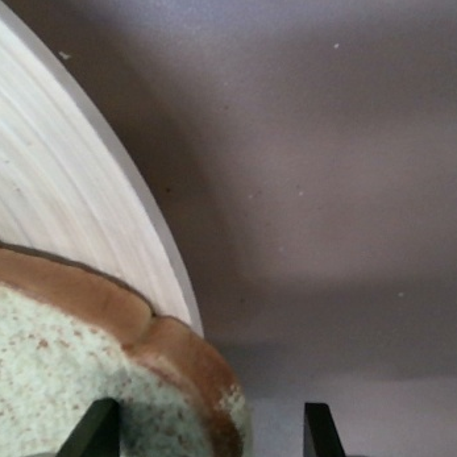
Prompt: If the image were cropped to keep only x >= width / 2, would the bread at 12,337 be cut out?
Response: yes

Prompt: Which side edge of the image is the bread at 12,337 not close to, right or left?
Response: right

